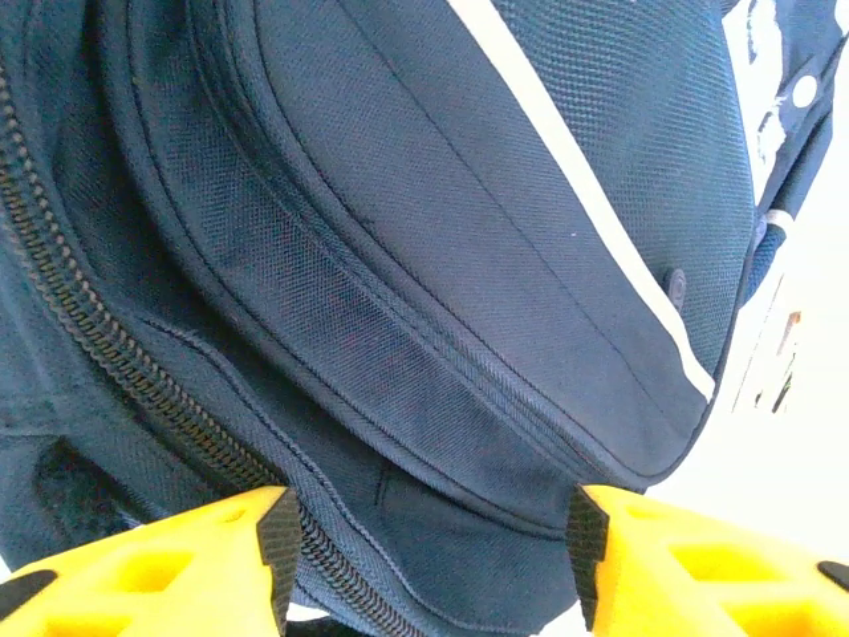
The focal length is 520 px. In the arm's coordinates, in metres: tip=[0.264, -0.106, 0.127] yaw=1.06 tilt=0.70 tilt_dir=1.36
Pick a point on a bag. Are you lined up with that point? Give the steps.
Bag: pixel (393, 259)
Where the gripper would land if it went straight down: (350, 450)
Offset right in the image ~ 0.006 m
Offset up in the image ~ 0.042 m
Image right, in the arm's axes = (cos(yaw), sin(yaw)) = (cos(1.06), sin(1.06)) = (0.489, 0.872)
Image up, in the arm's axes = (-sin(yaw), cos(yaw)) = (-0.872, 0.489)
Move = offset right * image right + offset up * image up = 0.006 * (0.489, 0.872) + 0.042 * (-0.872, 0.489) = (-0.034, 0.026) m
Target = tip + move = (0.264, -0.106) + (-0.034, 0.026) = (0.230, -0.080) m
Distance to move = sqrt((-0.034)**2 + 0.026**2) = 0.043 m
Lined up (within 0.02 m)? 0.043 >= 0.02, so no
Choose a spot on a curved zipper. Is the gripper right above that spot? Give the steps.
Curved zipper: pixel (31, 224)
Where the gripper would land if it went straight down: (350, 450)
Offset right in the image ~ -0.049 m
Offset up in the image ~ 0.053 m
Image right, in the arm's axes = (cos(yaw), sin(yaw)) = (cos(1.06), sin(1.06)) = (0.489, 0.872)
Image up, in the arm's axes = (-sin(yaw), cos(yaw)) = (-0.872, 0.489)
Move = offset right * image right + offset up * image up = -0.049 * (0.489, 0.872) + 0.053 * (-0.872, 0.489) = (-0.070, -0.017) m
Target = tip + move = (0.264, -0.106) + (-0.070, -0.017) = (0.194, -0.123) m
Distance to move = sqrt((-0.070)**2 + (-0.017)**2) = 0.072 m
Lined up (within 0.02 m)? 0.072 >= 0.02, so no
